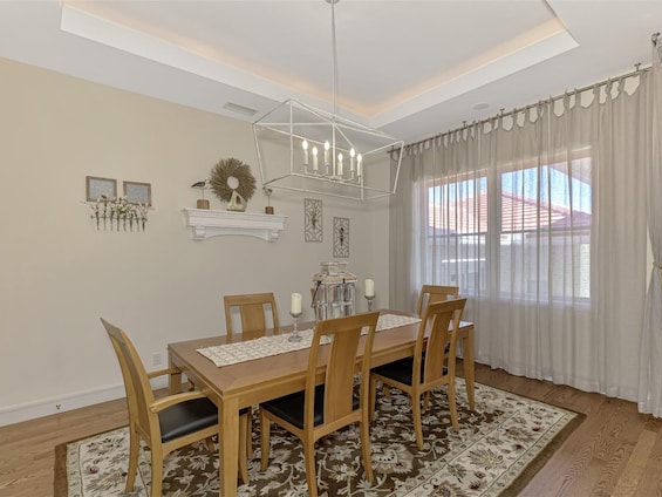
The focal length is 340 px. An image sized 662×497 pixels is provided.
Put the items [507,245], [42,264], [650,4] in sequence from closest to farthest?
[650,4], [42,264], [507,245]

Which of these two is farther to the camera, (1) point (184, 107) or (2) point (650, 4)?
(1) point (184, 107)

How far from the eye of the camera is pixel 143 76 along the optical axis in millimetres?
3067

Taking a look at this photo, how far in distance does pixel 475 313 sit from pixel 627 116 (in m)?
2.36

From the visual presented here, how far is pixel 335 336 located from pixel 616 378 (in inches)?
110

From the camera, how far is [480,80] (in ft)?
10.2

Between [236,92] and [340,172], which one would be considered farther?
[236,92]

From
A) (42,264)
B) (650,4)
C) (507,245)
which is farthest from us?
(507,245)

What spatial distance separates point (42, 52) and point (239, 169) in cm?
178

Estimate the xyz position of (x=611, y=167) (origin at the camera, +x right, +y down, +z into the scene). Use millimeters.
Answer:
(2478, -720, 2907)

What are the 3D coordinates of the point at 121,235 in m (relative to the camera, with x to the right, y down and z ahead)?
(-1.93, -0.13, 3.27)

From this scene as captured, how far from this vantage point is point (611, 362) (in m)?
2.90

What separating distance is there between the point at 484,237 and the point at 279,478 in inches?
124

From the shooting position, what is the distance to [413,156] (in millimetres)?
4677

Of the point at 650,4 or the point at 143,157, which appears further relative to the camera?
the point at 143,157

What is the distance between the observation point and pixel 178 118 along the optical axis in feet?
11.8

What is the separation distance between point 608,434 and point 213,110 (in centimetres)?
451

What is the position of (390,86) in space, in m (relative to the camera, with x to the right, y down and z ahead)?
(0.64, -1.72, 3.60)

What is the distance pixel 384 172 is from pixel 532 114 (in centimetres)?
213

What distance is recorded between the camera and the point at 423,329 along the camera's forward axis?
7.23 feet

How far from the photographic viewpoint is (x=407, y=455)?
7.15 feet

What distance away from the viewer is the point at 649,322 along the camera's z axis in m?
2.56

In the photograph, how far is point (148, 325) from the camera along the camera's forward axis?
341 cm
